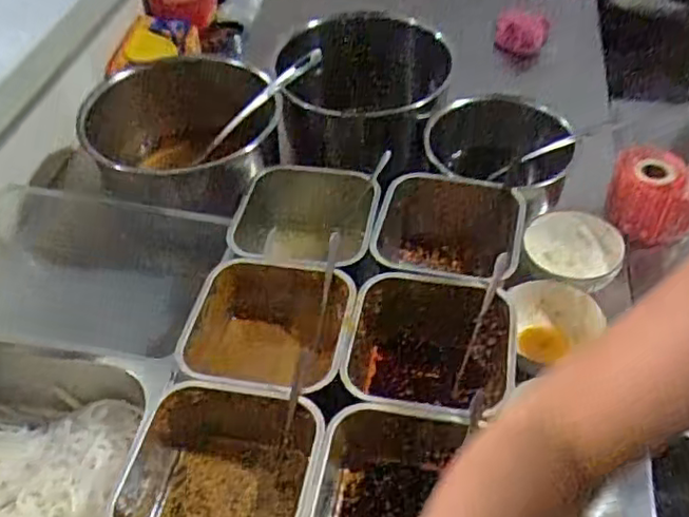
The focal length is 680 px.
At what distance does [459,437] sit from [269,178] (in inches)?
15.81

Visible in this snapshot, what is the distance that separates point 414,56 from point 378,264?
0.51 m

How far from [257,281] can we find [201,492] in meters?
0.23

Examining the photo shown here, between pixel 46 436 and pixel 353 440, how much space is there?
0.32 m

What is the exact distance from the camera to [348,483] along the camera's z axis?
63.6cm

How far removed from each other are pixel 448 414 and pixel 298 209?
390mm

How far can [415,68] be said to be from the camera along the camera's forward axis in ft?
3.76

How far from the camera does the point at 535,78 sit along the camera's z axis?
128.9 cm

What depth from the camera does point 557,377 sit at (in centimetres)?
42.2

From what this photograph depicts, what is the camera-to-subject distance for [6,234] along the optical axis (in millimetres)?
895

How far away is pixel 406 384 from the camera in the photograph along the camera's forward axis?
75.4cm

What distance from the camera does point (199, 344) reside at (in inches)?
30.68

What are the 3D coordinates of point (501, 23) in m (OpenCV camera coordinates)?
(0.298, -0.445, 1.295)

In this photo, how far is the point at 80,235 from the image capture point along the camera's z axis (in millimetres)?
884

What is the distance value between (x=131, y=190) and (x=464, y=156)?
464mm

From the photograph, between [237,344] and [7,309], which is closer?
[237,344]

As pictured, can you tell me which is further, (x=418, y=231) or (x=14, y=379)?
(x=418, y=231)

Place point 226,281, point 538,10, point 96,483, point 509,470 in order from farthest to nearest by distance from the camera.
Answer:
point 538,10
point 226,281
point 96,483
point 509,470

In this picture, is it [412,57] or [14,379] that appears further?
[412,57]

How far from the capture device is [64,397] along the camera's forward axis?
0.70m

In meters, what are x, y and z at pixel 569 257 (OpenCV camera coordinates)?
(0.275, -0.001, 0.836)

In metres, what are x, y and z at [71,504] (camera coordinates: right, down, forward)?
(-0.251, 0.226, 0.628)

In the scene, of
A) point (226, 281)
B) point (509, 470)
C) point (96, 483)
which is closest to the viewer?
point (509, 470)
